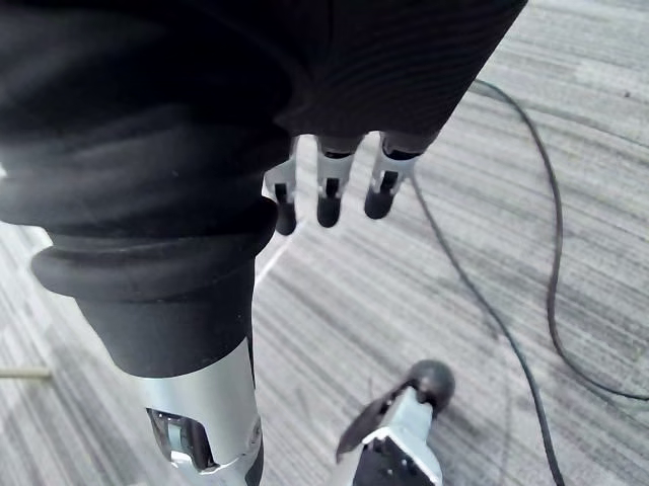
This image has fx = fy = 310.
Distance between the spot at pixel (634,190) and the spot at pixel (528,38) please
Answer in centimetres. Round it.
Estimated: 34 cm.
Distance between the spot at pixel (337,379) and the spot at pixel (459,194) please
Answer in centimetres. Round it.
Estimated: 37 cm.
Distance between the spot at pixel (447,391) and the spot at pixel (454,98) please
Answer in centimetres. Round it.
Estimated: 47 cm.
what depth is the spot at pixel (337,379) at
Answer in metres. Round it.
0.50 m from the camera.
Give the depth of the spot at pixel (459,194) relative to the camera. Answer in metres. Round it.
The camera is 0.53 m from the spot at pixel (459,194).
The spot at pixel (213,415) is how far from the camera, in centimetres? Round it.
It's 7 cm away.
